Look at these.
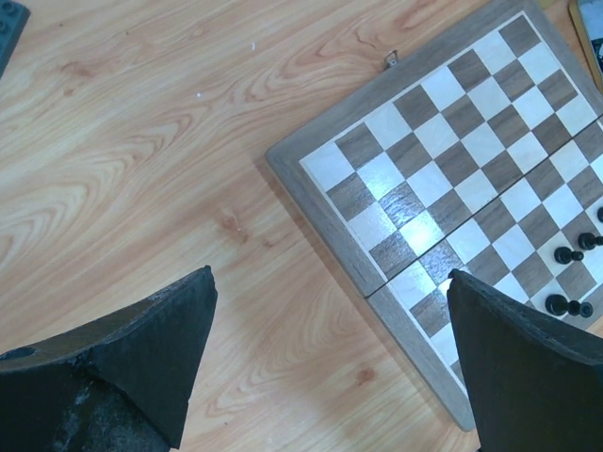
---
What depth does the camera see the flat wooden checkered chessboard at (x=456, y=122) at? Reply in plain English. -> It's 13 inches away.
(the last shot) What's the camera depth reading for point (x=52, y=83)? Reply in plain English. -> Looks like 14 inches.
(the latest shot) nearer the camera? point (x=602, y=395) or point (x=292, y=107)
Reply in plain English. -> Point (x=602, y=395), I think.
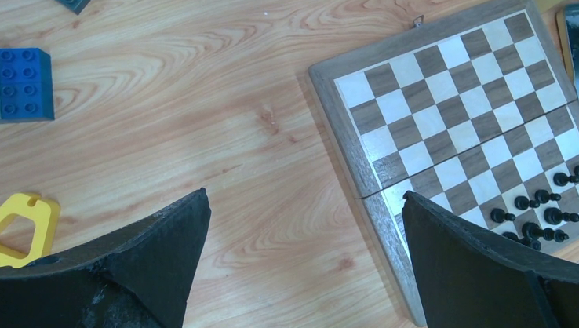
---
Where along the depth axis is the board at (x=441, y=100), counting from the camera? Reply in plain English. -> Somewhere near 14 inches.
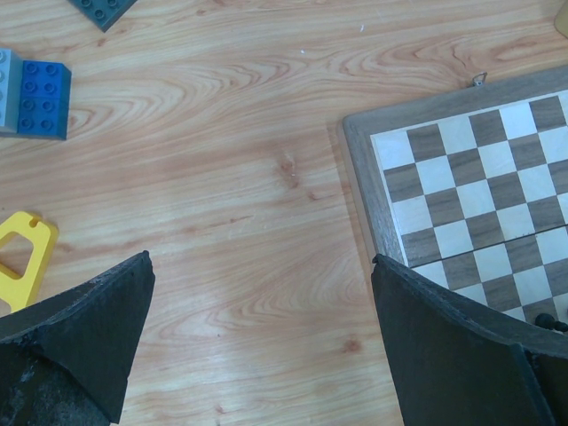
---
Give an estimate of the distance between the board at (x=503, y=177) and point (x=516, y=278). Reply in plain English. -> 4 inches or so.
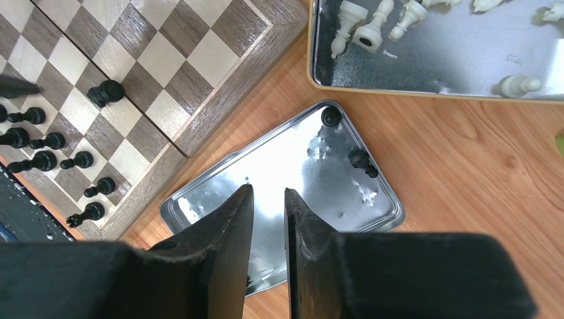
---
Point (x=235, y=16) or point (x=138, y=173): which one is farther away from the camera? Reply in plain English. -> Point (x=138, y=173).
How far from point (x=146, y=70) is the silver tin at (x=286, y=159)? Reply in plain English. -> Roughly 5 inches.
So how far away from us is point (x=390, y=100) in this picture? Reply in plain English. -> It's roughly 9 inches from the lens.
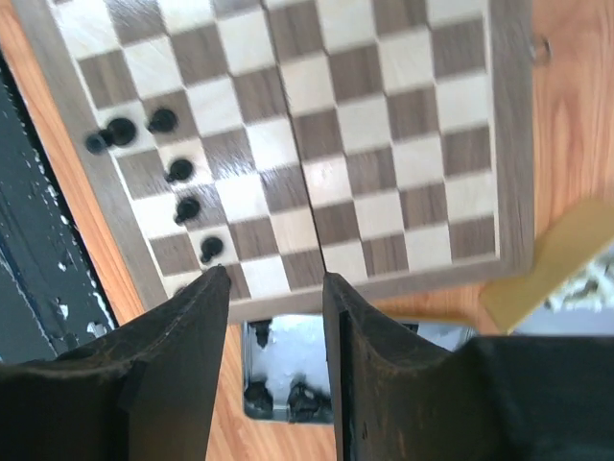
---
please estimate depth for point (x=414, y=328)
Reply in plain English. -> I'd say 13 inches.
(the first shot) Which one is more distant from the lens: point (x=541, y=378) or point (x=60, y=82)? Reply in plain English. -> Looks like point (x=60, y=82).
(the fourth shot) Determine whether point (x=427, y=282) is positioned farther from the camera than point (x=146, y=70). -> No
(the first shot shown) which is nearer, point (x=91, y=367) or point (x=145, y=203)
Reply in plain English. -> Point (x=91, y=367) is nearer the lens.
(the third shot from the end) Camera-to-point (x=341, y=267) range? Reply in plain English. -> The camera is 14 inches from point (x=341, y=267).
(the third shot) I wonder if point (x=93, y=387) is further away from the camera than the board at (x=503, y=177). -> No
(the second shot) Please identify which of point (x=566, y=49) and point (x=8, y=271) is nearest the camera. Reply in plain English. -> Looks like point (x=8, y=271).
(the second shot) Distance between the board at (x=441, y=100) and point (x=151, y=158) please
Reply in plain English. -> 12 inches or so.
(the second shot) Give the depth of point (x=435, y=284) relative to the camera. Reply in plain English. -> 4 inches or so.
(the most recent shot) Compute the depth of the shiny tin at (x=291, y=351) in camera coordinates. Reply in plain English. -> The depth is 14 inches.
